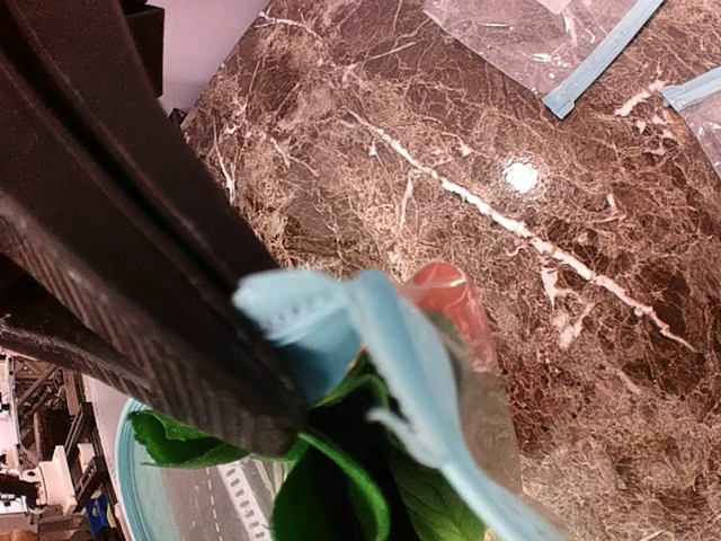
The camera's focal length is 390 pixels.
(1) Estimate the distance from the camera to the point at (69, 453).
Options: 12 inches | 26 inches
Solution: 26 inches
(2) Estimate the distance from the camera to the point at (516, 87).
Options: 1 inch | 8 inches | 5 inches | 3 inches
Solution: 8 inches
(3) Estimate the distance from the camera to the point at (637, 205).
Options: 6 inches | 1 inch | 13 inches | 3 inches
Solution: 6 inches
(4) Estimate the distance from the camera to the point at (516, 168).
Options: 5 inches | 8 inches
Solution: 8 inches
(5) Estimate the distance from the camera to the point at (643, 25).
Options: 6 inches | 12 inches
Solution: 6 inches
(6) Estimate the distance from the camera to the point at (109, 436).
Options: 21 inches | 72 inches | 11 inches | 39 inches
Solution: 21 inches
(7) How far is the point at (432, 254) from where the picture was taken?
Options: 18 inches | 68 inches | 35 inches | 9 inches
Solution: 9 inches
